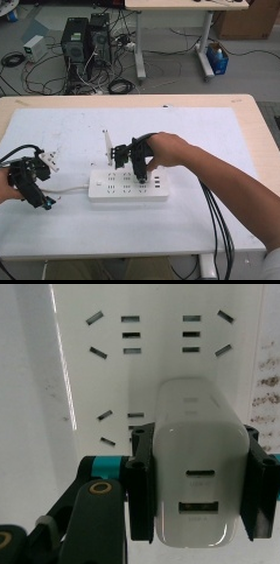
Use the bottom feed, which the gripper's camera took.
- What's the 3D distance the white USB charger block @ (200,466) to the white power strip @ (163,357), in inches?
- Approximately 2.2 in.
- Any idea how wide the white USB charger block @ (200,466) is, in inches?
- Close to 1.1 in.
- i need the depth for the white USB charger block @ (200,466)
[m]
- Around 0.080 m.
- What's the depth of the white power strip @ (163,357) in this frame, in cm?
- 11.3 cm or so.
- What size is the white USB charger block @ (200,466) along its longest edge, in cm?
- I'd say 6.9 cm.
